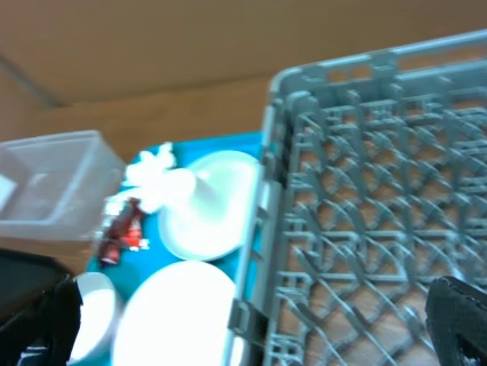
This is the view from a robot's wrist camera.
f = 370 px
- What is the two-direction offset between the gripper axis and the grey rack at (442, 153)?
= 23.6 centimeters to the right, then 11.6 centimeters down
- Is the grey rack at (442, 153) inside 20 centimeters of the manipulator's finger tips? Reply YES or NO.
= NO
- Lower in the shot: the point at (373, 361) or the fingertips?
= the point at (373, 361)
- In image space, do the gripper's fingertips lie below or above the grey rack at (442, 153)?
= below
